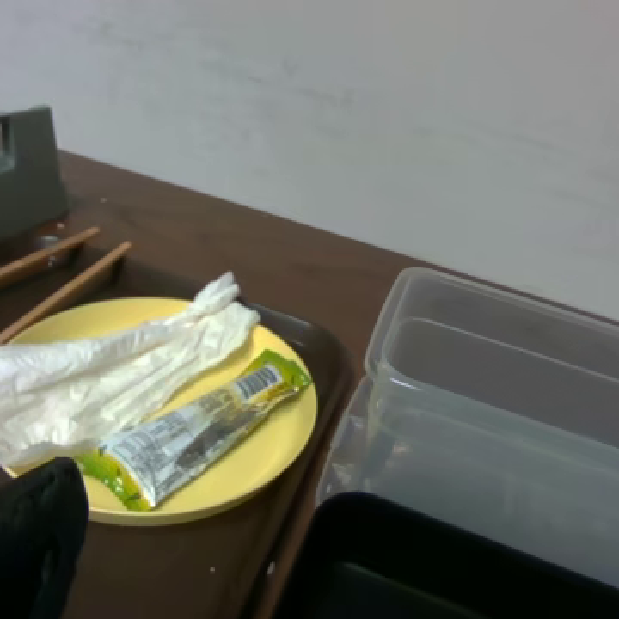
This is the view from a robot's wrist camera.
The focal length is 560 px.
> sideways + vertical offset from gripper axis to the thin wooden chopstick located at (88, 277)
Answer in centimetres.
Left 19.9 cm, down 8.1 cm
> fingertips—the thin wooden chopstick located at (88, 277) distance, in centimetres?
About 38.0 cm
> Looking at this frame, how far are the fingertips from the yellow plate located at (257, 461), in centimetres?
About 23.2 cm
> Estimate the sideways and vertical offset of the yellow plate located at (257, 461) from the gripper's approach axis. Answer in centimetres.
Left 5.5 cm, down 13.8 cm
